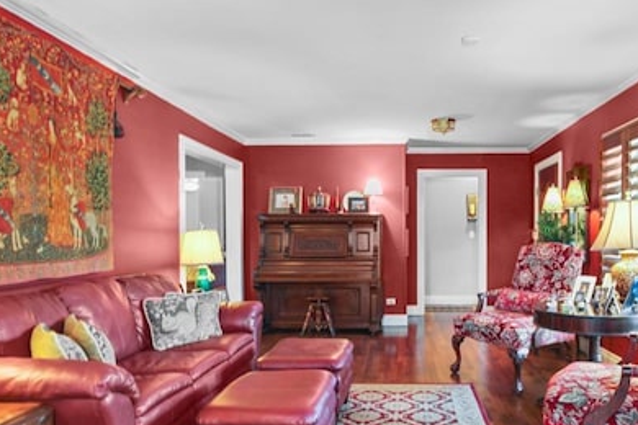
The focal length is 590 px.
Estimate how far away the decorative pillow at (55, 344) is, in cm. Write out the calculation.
Opposite edges: (30, 352), (86, 354)
True span ≈ 25.3 cm
Apparent span = √((86 − 30)² + (354 − 352)²) = 56 px
Distance from the camera = focal length × true span ÷ apparent span = 590 × 25.3 ÷ 56 = 266.6 cm
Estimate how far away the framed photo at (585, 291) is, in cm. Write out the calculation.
Opposite edges: (586, 275), (580, 309)
True span ≈ 21.0 cm
Apparent span = √((586 − 580)² + (309 − 275)²) = 35 px
Distance from the camera = focal length × true span ÷ apparent span = 590 × 21.0 ÷ 35 = 354.0 cm
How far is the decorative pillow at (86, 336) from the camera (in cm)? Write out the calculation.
Opposite edges: (67, 316), (116, 364)
True span ≈ 34.2 cm
Apparent span = √((116 − 67)² + (364 − 316)²) = 69 px
Distance from the camera = focal length × true span ÷ apparent span = 590 × 34.2 ÷ 69 = 292.4 cm
